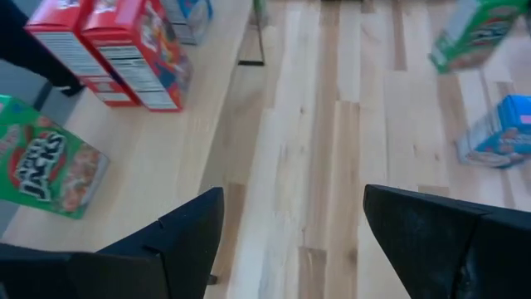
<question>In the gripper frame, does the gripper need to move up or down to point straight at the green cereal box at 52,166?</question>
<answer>down</answer>
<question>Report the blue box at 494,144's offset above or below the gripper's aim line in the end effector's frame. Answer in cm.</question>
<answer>down by 5.7 cm</answer>
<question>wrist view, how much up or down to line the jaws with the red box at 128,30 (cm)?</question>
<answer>up by 7.5 cm</answer>
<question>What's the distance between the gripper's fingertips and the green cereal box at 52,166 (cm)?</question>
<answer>24.3 cm</answer>
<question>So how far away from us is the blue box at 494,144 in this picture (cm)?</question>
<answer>35.8 cm</answer>
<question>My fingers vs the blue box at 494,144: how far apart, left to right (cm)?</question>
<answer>right by 29.5 cm</answer>
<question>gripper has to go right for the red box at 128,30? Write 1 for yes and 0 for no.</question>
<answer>0</answer>
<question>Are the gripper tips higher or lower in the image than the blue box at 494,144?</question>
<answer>lower</answer>
